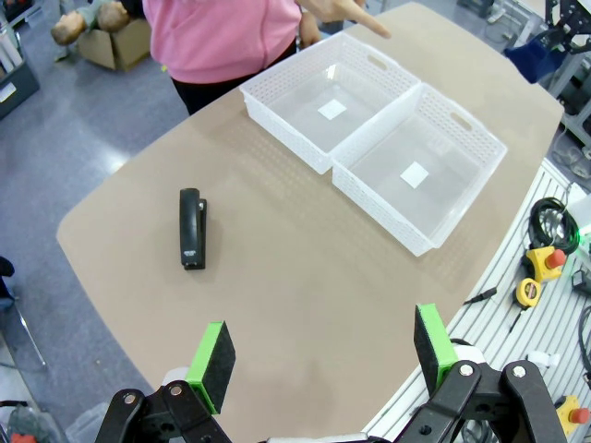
length (the black stapler at (194, 207)) ... 0.119 m
